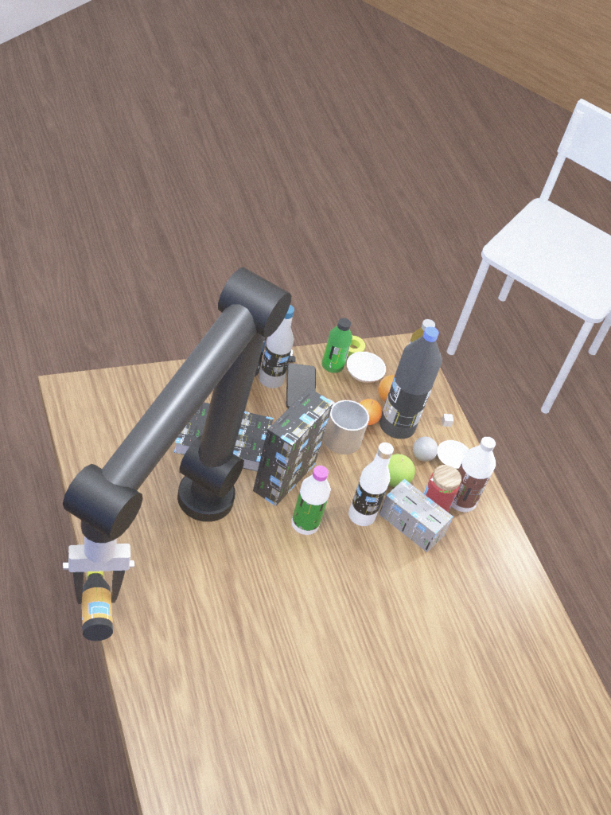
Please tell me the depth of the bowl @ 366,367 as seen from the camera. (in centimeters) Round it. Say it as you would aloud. Two hundred eighty-two centimetres
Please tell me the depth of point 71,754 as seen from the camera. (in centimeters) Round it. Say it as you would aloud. Two hundred eighty-six centimetres
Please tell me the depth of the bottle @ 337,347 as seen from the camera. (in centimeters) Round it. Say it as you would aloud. Two hundred seventy-two centimetres
